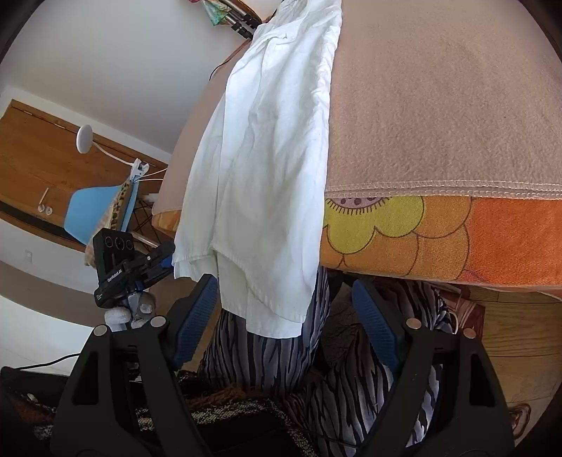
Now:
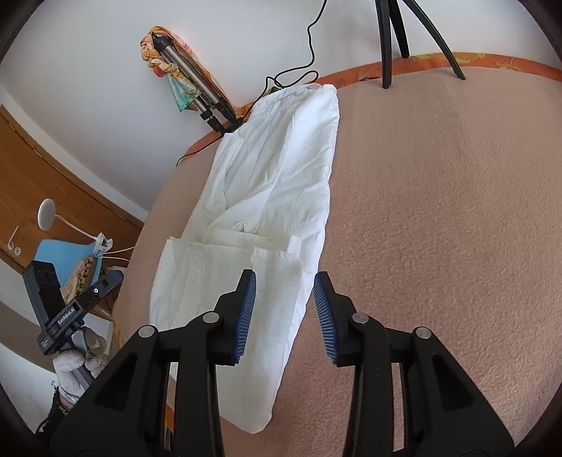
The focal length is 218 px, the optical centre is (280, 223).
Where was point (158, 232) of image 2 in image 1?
[197, 118]
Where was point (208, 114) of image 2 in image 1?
[237, 26]
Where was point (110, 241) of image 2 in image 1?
[146, 165]
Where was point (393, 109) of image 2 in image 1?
out of view
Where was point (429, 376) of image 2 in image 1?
on the gripper
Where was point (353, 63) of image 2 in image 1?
out of view
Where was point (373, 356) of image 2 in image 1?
on the gripper
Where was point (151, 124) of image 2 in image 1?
[181, 54]
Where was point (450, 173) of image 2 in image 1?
out of view
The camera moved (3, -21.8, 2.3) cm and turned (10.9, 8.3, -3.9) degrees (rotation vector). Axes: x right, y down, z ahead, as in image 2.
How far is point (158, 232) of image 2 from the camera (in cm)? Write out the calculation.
Same point in image 1: (197, 118)
Lens distortion: too large to triangulate
Depth by eye ≈ 47.7 cm
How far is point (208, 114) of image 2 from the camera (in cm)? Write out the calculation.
Same point in image 1: (237, 26)
Lens distortion: too large to triangulate
Depth by eye ≈ 48.0 cm
